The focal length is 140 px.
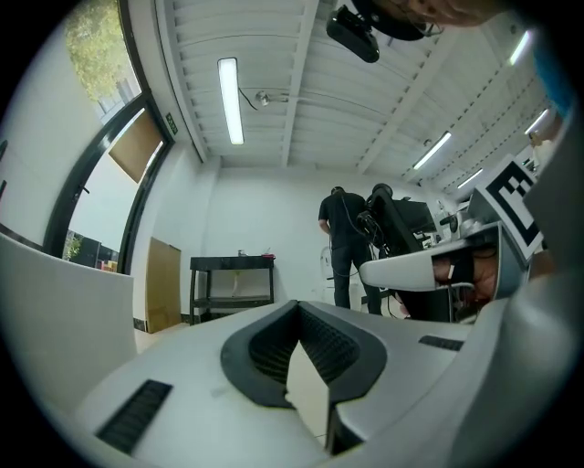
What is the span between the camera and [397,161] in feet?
8.97

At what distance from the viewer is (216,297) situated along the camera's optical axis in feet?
5.27

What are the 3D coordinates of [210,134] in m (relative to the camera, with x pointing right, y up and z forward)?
(-1.449, 1.676, 1.880)

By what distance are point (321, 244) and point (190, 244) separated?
6.544 ft

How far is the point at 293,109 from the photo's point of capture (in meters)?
1.57

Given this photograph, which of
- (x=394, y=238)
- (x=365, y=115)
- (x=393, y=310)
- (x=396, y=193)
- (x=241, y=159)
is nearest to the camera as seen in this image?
(x=394, y=238)

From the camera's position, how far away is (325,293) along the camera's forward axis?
1696 millimetres

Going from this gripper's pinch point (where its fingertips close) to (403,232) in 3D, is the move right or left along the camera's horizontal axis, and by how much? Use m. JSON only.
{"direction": "right", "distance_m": 0.582}

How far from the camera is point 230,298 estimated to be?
152.4 cm

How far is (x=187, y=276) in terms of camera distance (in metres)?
1.56

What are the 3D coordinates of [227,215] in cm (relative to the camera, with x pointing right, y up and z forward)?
(-108.3, 26.9, 211.2)

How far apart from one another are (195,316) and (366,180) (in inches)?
159.50

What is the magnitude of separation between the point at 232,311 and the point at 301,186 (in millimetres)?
2373

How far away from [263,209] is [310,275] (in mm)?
1297

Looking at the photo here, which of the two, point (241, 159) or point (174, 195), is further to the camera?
point (241, 159)

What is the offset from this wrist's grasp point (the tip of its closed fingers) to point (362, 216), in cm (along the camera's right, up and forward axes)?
(44.3, 15.6, 74.2)

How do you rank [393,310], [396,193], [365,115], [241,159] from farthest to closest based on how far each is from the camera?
[396,193] → [241,159] → [365,115] → [393,310]

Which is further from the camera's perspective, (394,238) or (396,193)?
(396,193)

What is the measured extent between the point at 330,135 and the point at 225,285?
303.5 cm

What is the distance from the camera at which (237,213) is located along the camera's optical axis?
215.1cm

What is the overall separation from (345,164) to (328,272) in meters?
2.44

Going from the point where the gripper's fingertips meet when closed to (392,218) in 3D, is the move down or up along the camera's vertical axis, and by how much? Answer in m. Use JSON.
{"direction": "up", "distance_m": 0.126}

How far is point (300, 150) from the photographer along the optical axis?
247.1 cm

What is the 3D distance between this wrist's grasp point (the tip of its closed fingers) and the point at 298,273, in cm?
196.1

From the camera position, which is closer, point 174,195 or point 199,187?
point 174,195

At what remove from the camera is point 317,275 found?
6.616 feet

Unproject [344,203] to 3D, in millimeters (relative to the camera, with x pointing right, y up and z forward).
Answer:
(460, 260, 1209)
